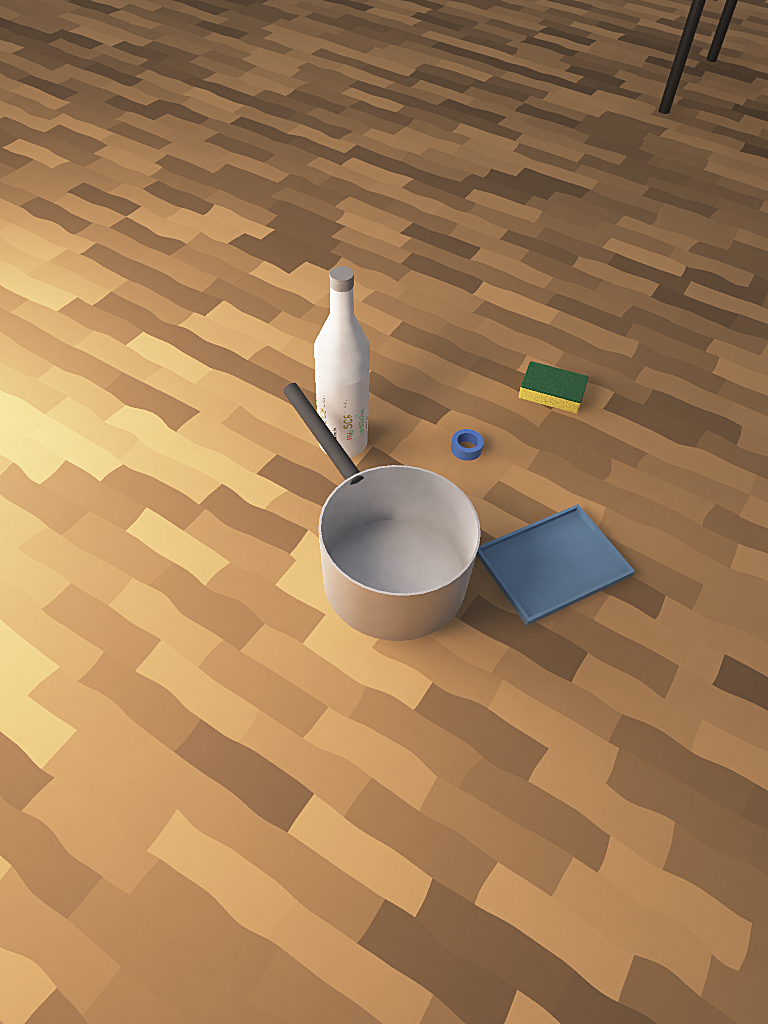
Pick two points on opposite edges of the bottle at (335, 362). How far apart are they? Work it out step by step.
True span ≈ 7.3 cm
Edges: (315, 362), (369, 362)
Span in pixels = 369 - 315 = 54 px
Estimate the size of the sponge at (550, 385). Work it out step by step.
True span ≈ 9.9 cm
Edges: (523, 378), (582, 395)
Span in pixels = √((582 - 523)² + (395 - 378)²) = 61 px
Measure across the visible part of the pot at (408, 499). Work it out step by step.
True span ≈ 18.5 cm
Edges: (319, 518), (459, 489)
Span in pixels = √((459 - 319)² + (518 - 489)²) = 143 px
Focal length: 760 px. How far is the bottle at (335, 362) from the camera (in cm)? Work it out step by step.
Depth = focal length · true span / span in pixels = 760 · 7.3 / 54 = 102.7 cm
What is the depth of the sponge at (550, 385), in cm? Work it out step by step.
Depth = focal length · true span / span in pixels = 760 · 9.9 / 61 = 123.3 cm
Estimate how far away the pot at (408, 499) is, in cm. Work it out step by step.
Depth = focal length · true span / span in pixels = 760 · 18.5 / 143 = 98.3 cm
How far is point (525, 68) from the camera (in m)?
2.033
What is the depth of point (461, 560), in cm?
104.6
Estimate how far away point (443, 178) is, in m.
1.673
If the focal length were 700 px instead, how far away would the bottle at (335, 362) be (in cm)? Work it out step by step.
Depth = focal length · true span / span in pixels = 700 · 7.3 / 54 = 94.6 cm
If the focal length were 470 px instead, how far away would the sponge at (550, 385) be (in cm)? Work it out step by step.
Depth = focal length · true span / span in pixels = 470 · 9.9 / 61 = 76.3 cm
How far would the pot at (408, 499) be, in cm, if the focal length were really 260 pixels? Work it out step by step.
Depth = focal length · true span / span in pixels = 260 · 18.5 / 143 = 33.6 cm
